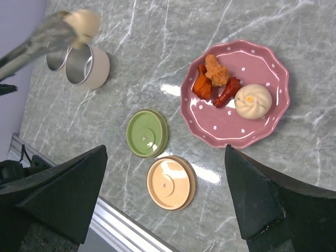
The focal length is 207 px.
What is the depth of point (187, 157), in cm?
42.9
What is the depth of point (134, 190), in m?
0.49
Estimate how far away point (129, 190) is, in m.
0.50
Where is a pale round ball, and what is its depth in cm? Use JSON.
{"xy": [81, 23], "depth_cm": 26.2}
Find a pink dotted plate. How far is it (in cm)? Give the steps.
Pixel: (210, 122)
Endpoints: (180, 94), (289, 94)
Span in pixels = 289 - 180 = 109 px
Actual span: about 19.2 cm
Distance from the camera = focal length * actual span / span in pixels = 207 * 19.2 / 109 = 36.5 cm
